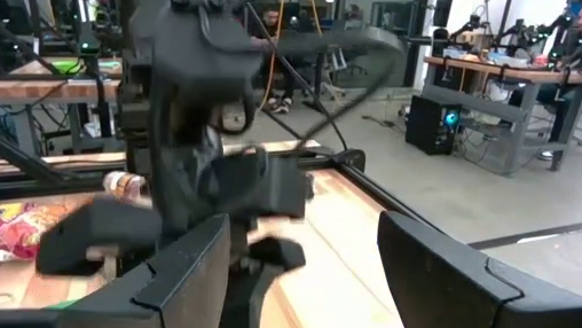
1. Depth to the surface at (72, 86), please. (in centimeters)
roughly 141.4 centimeters
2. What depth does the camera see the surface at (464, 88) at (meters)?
roughly 3.662 meters
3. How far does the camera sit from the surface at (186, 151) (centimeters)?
roughly 24.9 centimeters
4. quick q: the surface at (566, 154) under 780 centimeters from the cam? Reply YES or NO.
YES
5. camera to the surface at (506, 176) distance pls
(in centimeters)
roughly 317.0 centimeters
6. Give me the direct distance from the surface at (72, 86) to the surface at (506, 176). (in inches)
roughly 126.3 inches
